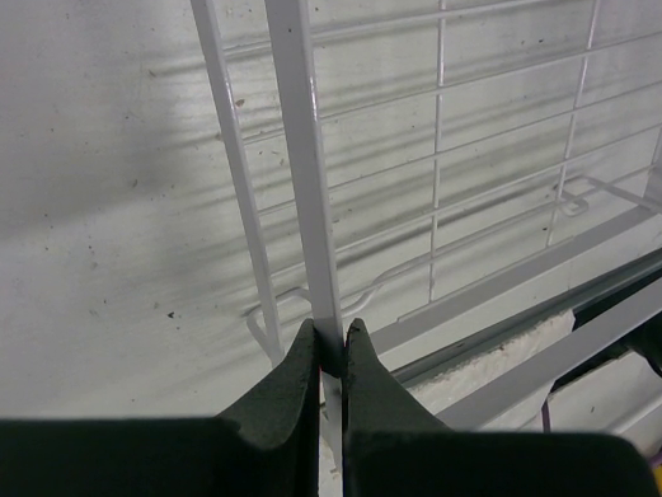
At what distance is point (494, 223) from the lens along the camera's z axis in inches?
12.13

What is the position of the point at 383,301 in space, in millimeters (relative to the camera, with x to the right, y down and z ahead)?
(31, 31, 287)

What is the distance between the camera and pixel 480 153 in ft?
0.89

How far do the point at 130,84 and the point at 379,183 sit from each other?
0.392 feet

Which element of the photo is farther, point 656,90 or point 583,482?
point 656,90

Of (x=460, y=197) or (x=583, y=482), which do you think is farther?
(x=460, y=197)

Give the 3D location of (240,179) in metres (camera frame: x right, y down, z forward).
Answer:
(-0.034, -0.026, 0.194)

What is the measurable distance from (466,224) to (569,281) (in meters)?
0.16

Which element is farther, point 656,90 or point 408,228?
point 656,90

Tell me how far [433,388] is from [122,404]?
0.674ft

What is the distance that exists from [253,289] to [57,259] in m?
0.08

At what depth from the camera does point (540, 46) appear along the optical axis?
259mm

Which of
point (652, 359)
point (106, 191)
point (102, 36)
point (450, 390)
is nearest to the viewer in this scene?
point (102, 36)

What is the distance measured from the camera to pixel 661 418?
67.6cm

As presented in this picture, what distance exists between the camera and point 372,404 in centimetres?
8.4

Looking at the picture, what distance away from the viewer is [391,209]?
0.846ft

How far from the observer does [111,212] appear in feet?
0.61

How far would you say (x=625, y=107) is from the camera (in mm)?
325

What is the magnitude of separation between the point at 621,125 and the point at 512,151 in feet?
0.36

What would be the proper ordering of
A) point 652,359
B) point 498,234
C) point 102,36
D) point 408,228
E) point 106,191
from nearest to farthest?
point 102,36 < point 106,191 < point 408,228 < point 498,234 < point 652,359

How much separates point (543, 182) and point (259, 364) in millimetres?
210

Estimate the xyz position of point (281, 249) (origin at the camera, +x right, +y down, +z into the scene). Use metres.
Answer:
(-0.023, 0.001, 0.233)

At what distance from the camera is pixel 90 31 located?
0.526ft
